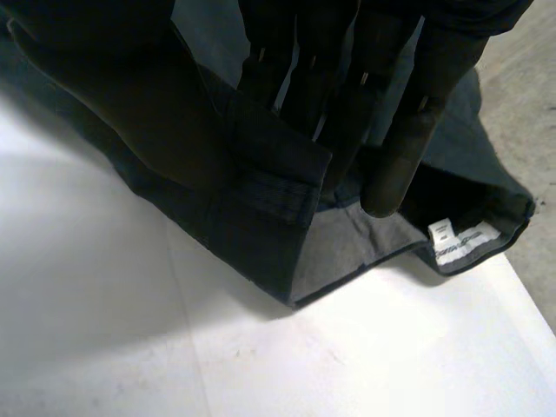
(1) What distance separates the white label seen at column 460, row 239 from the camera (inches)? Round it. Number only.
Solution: 10
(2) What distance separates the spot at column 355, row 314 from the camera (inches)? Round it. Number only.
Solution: 7
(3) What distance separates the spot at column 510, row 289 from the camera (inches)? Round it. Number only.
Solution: 17
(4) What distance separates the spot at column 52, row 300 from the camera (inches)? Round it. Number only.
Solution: 4
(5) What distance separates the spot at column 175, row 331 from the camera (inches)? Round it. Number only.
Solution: 5
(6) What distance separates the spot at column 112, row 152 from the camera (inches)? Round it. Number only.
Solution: 5
